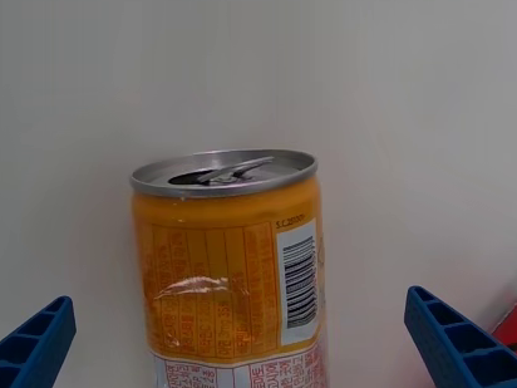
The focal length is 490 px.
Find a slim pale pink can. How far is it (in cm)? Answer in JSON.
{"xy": [241, 350], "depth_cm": 12.0}
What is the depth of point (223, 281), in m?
0.12
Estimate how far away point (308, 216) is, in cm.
12.2
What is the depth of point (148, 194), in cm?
12.1
